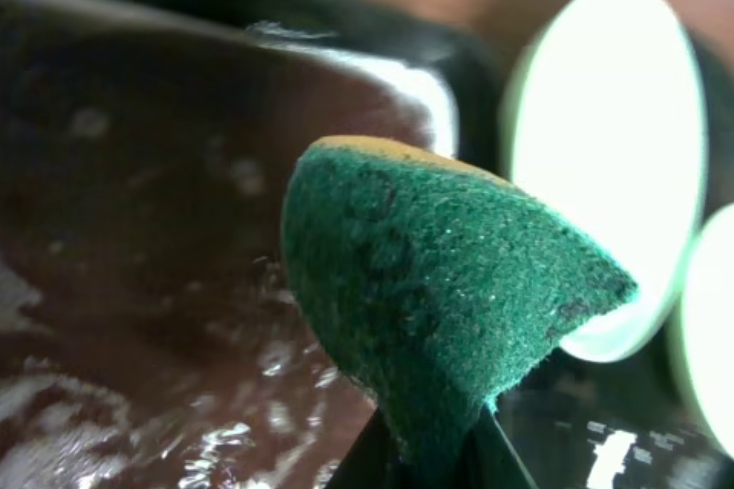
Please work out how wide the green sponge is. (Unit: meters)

0.053

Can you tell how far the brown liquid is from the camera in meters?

0.159

